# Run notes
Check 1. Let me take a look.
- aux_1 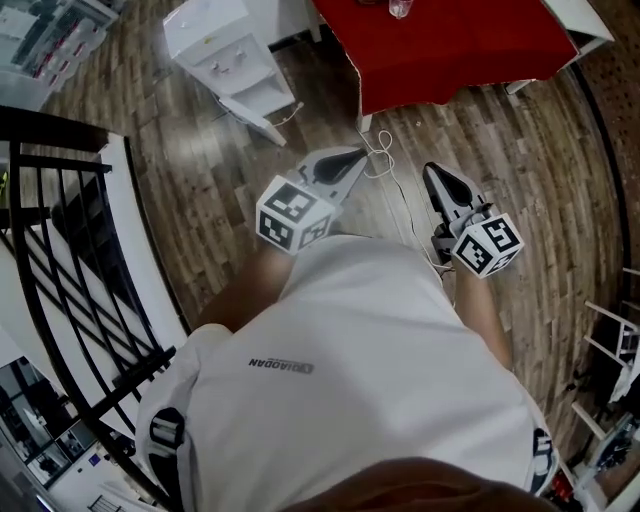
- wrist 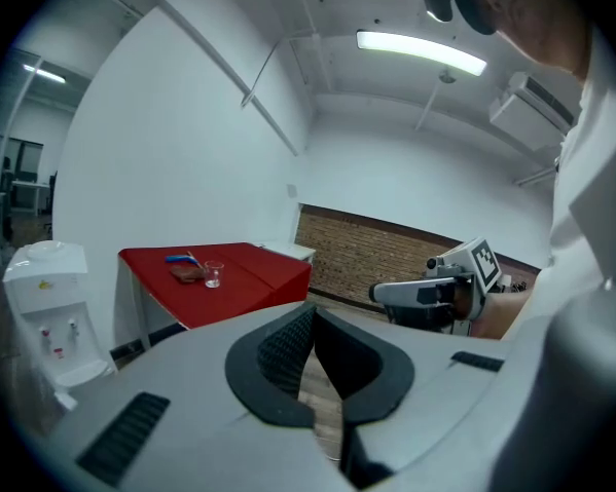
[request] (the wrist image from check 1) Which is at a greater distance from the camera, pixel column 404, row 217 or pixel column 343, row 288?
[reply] pixel column 343, row 288
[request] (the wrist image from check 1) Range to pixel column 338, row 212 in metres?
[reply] ~2.33 metres
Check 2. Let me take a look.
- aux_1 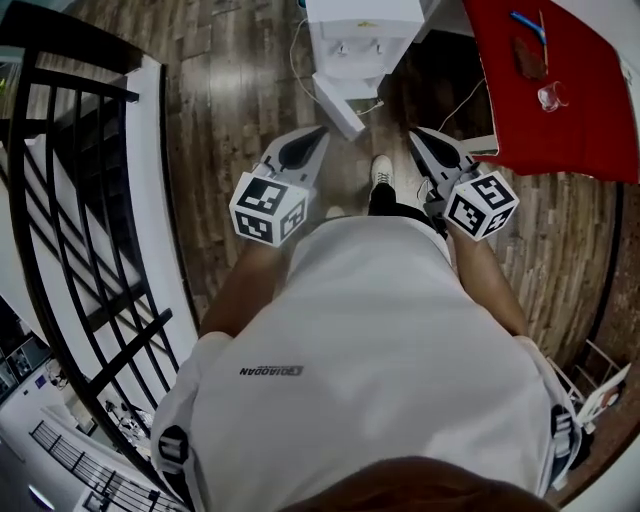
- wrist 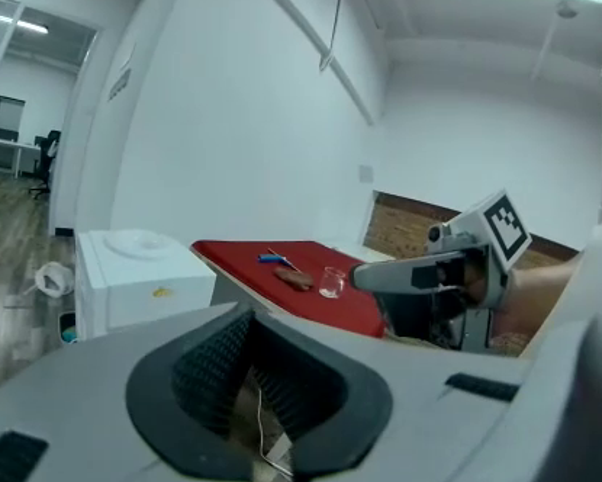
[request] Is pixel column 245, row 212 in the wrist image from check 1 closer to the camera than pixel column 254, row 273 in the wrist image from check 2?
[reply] no
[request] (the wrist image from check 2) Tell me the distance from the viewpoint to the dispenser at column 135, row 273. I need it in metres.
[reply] ~0.33 metres
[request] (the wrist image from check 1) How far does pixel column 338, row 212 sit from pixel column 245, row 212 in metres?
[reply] ~1.40 metres
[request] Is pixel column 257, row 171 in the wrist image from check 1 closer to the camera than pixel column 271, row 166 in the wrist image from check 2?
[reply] no
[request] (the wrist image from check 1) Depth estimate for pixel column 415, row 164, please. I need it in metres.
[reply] ~1.85 metres
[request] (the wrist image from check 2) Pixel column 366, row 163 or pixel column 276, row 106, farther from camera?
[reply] pixel column 366, row 163
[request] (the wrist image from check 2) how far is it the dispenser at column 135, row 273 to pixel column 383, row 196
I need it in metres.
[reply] ~2.69 metres
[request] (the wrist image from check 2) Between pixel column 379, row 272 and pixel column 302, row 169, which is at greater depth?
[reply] pixel column 302, row 169
